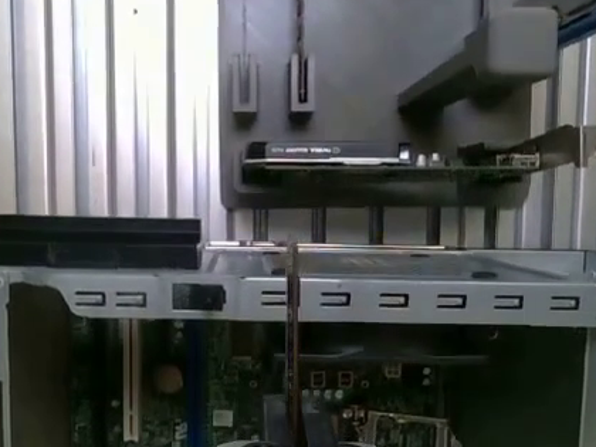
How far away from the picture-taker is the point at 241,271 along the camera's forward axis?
225 millimetres

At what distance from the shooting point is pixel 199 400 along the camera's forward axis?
36.1 cm

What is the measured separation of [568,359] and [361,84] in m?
0.209

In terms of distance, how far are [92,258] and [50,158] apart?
0.174 meters

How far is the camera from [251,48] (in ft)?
1.195

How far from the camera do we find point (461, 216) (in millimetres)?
392

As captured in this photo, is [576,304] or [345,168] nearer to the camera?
[576,304]

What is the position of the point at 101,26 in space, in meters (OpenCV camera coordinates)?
(-0.128, -0.128, 0.362)

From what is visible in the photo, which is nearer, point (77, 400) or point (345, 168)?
point (345, 168)

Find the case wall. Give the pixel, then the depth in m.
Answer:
[436, 298], 0.213 m

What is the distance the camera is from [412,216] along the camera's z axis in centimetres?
38.8

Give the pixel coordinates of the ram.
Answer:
[293, 341]

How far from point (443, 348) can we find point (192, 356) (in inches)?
7.23

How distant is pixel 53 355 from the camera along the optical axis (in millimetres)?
324

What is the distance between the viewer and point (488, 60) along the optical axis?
0.244 metres

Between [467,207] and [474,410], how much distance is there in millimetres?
134

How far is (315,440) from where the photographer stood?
126 mm

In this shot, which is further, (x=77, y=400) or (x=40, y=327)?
(x=77, y=400)

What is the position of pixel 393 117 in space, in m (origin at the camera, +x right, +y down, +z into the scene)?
(0.062, -0.069, 0.377)
